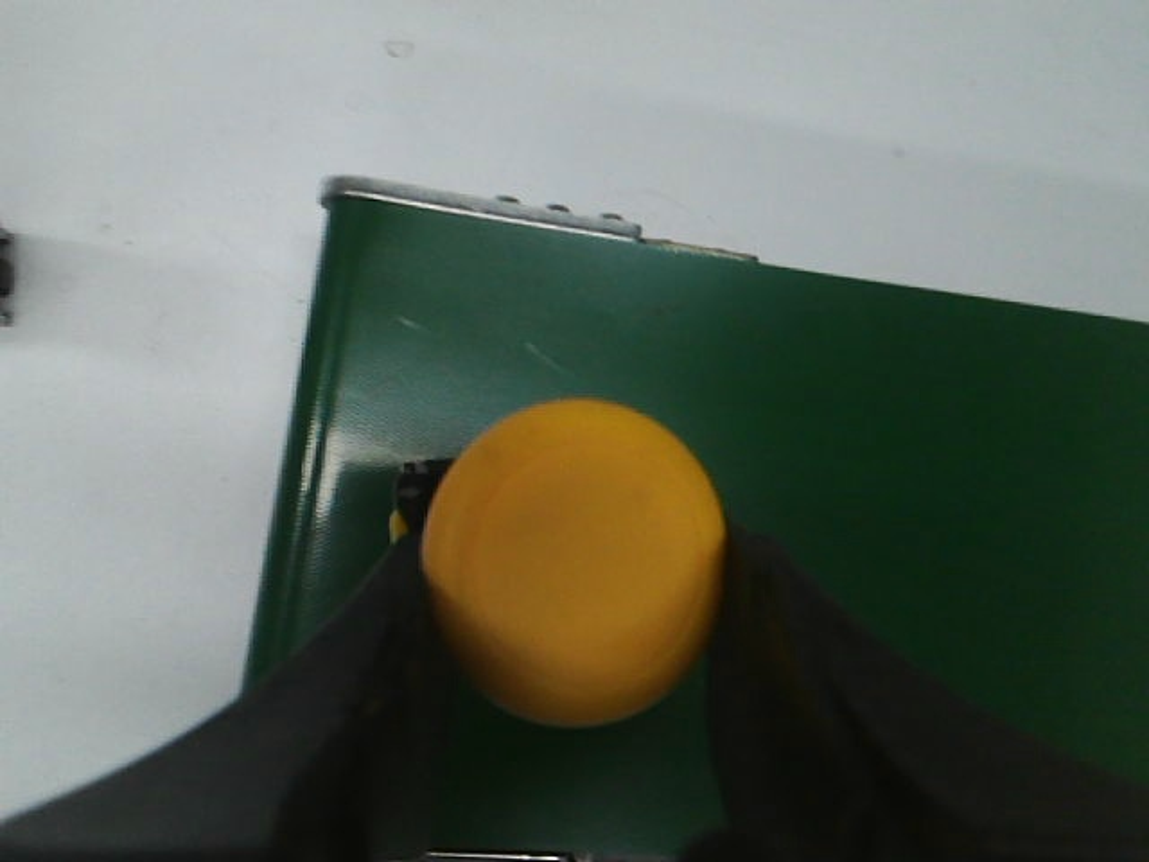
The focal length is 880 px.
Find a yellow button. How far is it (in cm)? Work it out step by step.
Pixel: (577, 534)
Edge pixels: (538, 407), (619, 718)
Apparent size = sqrt((619 - 538)^2 + (718 - 407)^2) = 321 px
Actual size: about 4.1 cm
Distance from the camera = focal length * actual size / apparent size = 880 * 4.1 / 321 = 11.2 cm
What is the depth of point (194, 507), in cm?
26.4
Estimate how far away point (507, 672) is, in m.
0.11
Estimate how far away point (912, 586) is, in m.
0.23
